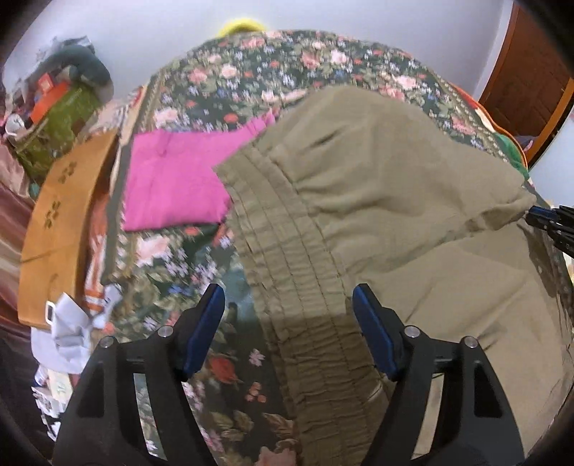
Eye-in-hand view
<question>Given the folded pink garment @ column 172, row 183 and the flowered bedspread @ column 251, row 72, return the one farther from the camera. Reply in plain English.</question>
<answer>The flowered bedspread is farther.</answer>
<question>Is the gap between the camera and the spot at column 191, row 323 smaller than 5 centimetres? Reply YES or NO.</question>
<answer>NO</answer>
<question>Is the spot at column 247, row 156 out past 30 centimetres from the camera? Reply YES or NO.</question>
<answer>NO</answer>
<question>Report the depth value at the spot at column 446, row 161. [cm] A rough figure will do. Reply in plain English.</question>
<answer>It's about 17 centimetres away.</answer>
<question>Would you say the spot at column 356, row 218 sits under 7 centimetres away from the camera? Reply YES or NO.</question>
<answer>NO</answer>
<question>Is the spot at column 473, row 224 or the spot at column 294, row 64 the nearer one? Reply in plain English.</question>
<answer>The spot at column 473, row 224 is closest.</answer>
